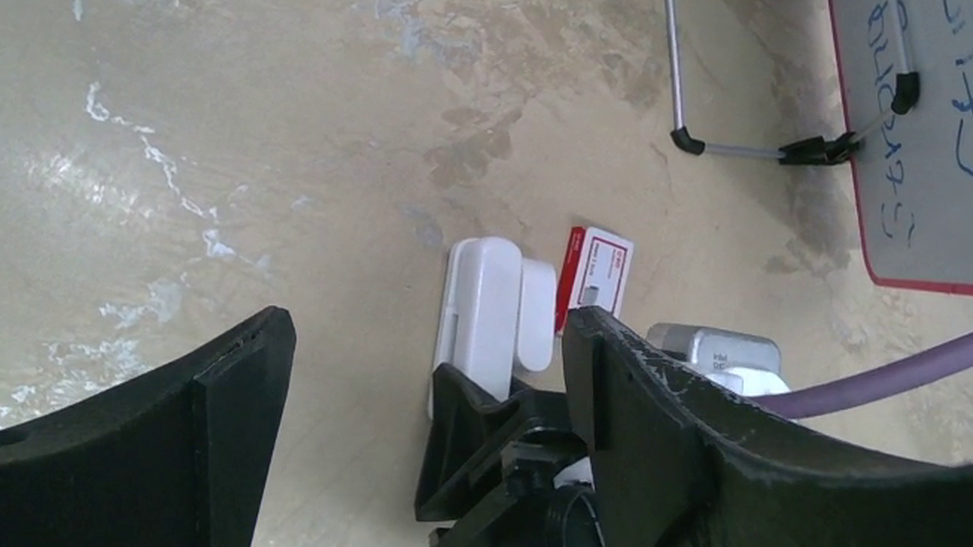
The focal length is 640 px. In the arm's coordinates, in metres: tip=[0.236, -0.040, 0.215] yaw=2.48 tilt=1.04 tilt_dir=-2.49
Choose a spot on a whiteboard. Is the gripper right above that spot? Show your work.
Whiteboard: pixel (972, 169)
Going straight down, the gripper lands at: (296, 315)
Offset right in the picture ≈ 0.293 m
Offset up in the picture ≈ 0.073 m
Picture right, in the arm's axes = (cos(yaw), sin(yaw)) = (cos(2.48), sin(2.48)) = (-0.789, 0.614)
Picture up, in the arm's axes = (-sin(yaw), cos(yaw)) = (-0.614, -0.789)
Move = offset right · picture right + offset up · picture up = 0.293 · (-0.789, 0.614) + 0.073 · (-0.614, -0.789) = (-0.276, 0.122) m
New position = tip + move = (0.236, -0.040) + (-0.276, 0.122) = (-0.040, 0.082) m
Distance to move = √((-0.276)² + 0.122²) = 0.302 m
Lined up (within 0.02 m)? 0.302 ≥ 0.02, so no
